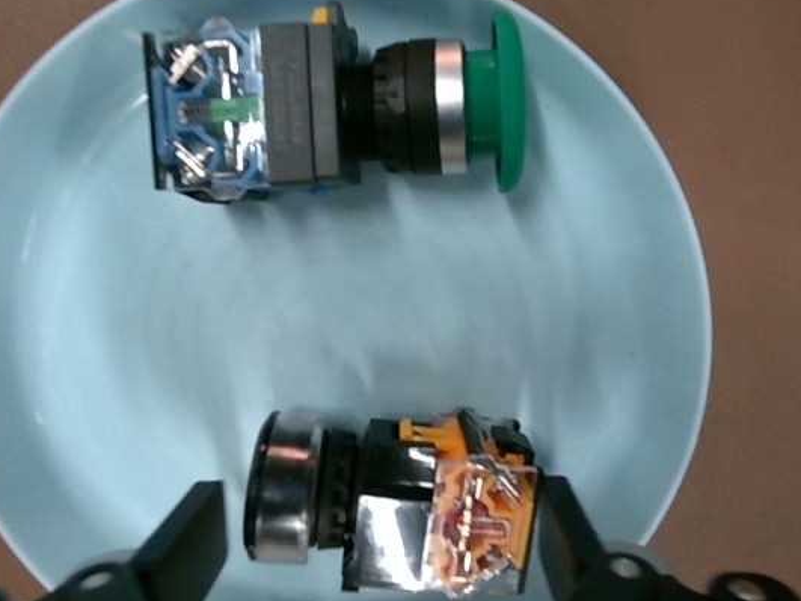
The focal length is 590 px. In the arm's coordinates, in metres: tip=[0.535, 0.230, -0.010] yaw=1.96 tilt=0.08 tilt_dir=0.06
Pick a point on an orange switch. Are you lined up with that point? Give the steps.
Orange switch: at (394, 502)
Where the gripper would land: (384, 495)
Gap right in the image ≈ 0.005 m
Gap up in the image ≈ 0.015 m
Image right, in the arm's axes = (cos(yaw), sin(yaw)) = (cos(1.96), sin(1.96)) = (-0.379, 0.925)
Image up, in the arm's axes = (-sin(yaw), cos(yaw)) = (-0.925, -0.379)
Move = gap right × image right + gap up × image up = 0.005 × (-0.379, 0.925) + 0.015 × (-0.925, -0.379) = (-0.016, -0.001) m
Goal = tip + move = (0.535, 0.230) + (-0.016, -0.001) = (0.519, 0.229) m
Distance to move = √((-0.016)² + (-0.001)²) = 0.016 m
Lined up (within 0.02 m)? 0.016 < 0.02, so yes
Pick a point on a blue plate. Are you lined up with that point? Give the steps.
Blue plate: at (23, 403)
Where the gripper would land: (384, 495)
Gap right in the image ≈ -0.094 m
Gap up in the image ≈ 0.031 m
Image right, in the arm's axes = (cos(yaw), sin(yaw)) = (cos(1.96), sin(1.96)) = (-0.379, 0.925)
Image up, in the arm's axes = (-sin(yaw), cos(yaw)) = (-0.925, -0.379)
Move = gap right × image right + gap up × image up = -0.094 × (-0.379, 0.925) + 0.031 × (-0.925, -0.379) = (0.007, -0.099) m
Goal = tip + move = (0.535, 0.230) + (0.007, -0.099) = (0.542, 0.131) m
Distance to move = √(0.007² + (-0.099)²) = 0.099 m
Lined up (within 0.02 m)? 0.099 ≥ 0.02, so no
